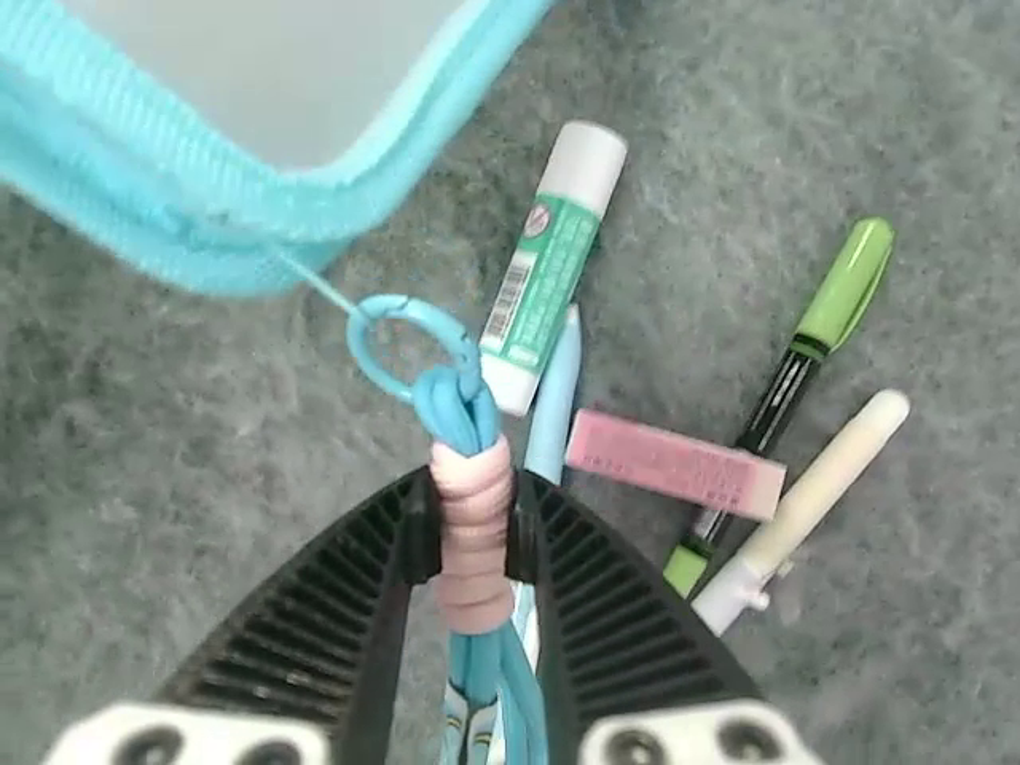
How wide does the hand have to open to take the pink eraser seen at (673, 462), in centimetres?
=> The pink eraser seen at (673, 462): about 1.7 centimetres.
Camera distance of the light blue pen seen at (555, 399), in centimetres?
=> Approximately 20.4 centimetres.
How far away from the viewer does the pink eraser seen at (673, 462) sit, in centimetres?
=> It's about 20.0 centimetres away.
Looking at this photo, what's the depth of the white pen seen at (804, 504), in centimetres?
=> The depth is 21.5 centimetres.
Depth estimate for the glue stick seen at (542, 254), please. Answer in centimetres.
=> Looks like 19.5 centimetres.
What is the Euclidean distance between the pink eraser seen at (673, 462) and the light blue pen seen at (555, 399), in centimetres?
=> My estimate is 3.7 centimetres.
